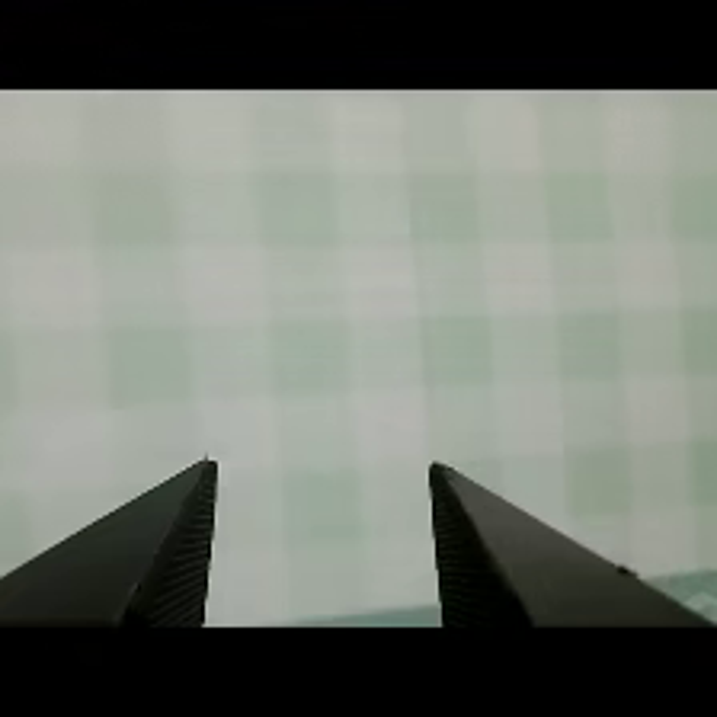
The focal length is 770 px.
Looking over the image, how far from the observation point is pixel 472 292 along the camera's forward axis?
0.404 metres

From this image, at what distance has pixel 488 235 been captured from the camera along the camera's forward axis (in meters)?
0.406

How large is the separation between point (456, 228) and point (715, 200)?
0.534 feet

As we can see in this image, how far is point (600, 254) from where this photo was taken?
1.388ft

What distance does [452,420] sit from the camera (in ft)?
1.313

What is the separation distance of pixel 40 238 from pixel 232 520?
6.26 inches

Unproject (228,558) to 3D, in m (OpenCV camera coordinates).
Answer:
(-0.051, 0.091, 0.372)

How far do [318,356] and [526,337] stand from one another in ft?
0.376

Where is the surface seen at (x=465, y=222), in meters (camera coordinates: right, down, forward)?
(0.069, -0.078, 0.404)

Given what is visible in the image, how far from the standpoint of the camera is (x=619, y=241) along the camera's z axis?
1.398 ft

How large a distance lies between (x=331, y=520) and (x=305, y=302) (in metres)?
0.109

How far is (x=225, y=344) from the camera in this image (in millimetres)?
371

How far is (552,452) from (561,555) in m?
0.342

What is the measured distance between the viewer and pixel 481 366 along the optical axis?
40.4cm

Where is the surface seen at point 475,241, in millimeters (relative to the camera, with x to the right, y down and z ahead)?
(74, -68, 405)

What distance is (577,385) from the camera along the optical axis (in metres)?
0.418

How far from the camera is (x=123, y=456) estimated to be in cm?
35.9

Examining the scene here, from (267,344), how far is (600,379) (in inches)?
7.29
